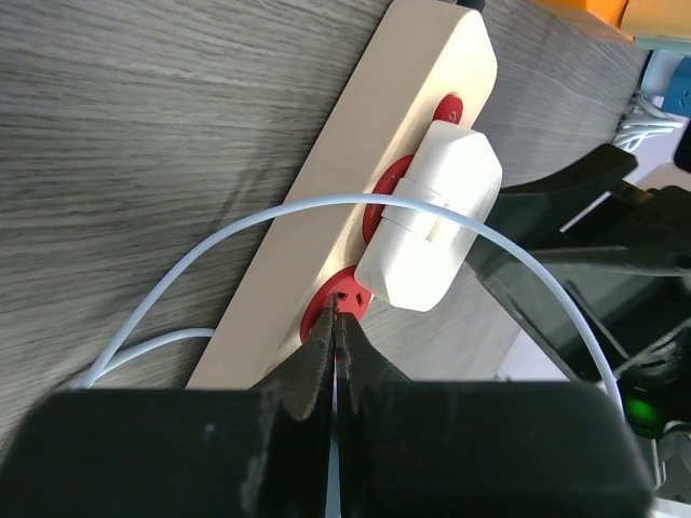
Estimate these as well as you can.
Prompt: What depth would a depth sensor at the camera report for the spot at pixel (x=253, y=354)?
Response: 14.4 centimeters

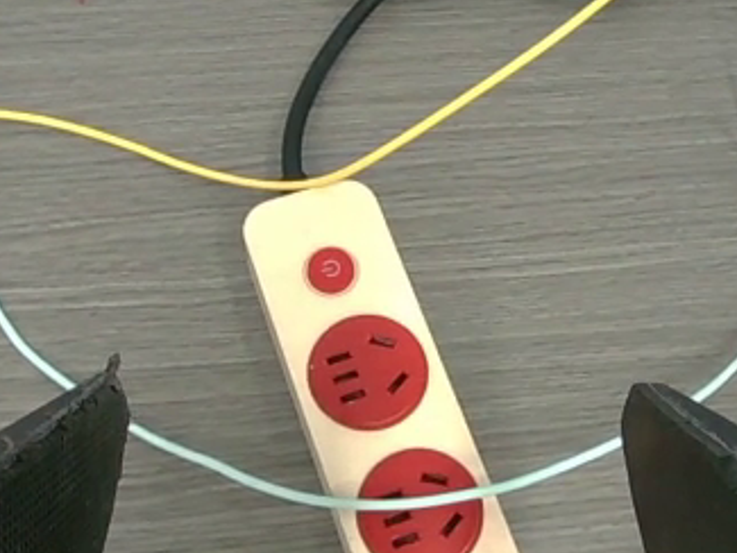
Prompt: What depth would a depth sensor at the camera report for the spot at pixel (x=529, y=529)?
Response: 28.3 centimeters

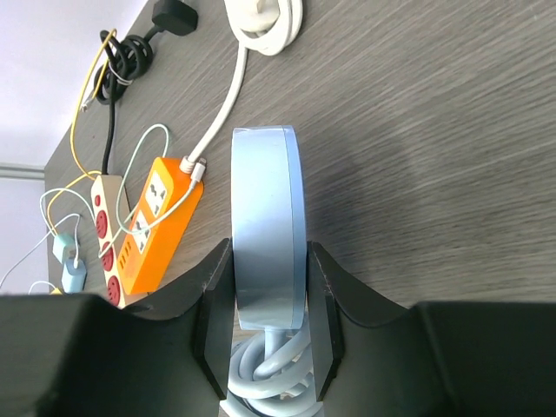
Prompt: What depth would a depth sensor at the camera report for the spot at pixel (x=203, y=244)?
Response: 31.6 centimeters

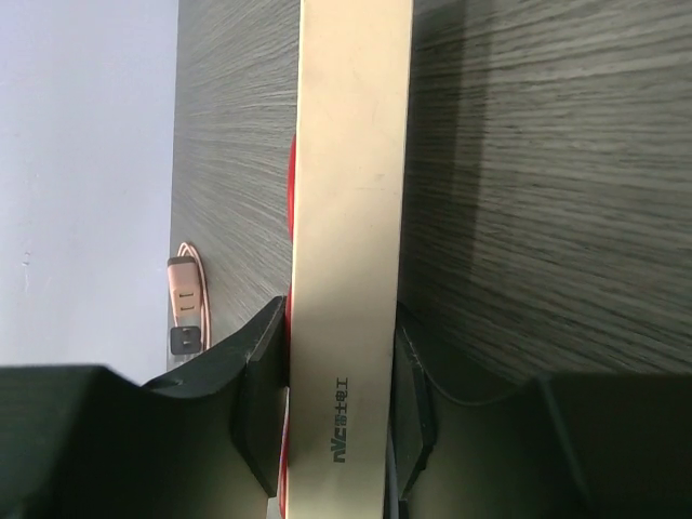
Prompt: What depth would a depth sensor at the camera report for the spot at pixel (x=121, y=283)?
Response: 61.5 centimeters

